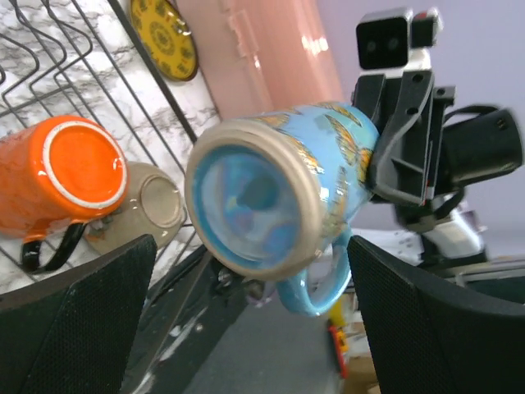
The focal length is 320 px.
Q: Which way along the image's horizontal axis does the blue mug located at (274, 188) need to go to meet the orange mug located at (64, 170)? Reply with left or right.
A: left
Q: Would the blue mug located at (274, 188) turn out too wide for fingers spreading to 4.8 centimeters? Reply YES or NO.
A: YES.
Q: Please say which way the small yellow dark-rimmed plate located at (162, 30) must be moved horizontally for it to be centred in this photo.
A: right
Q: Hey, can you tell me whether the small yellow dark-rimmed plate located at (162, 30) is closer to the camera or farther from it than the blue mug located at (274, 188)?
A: farther
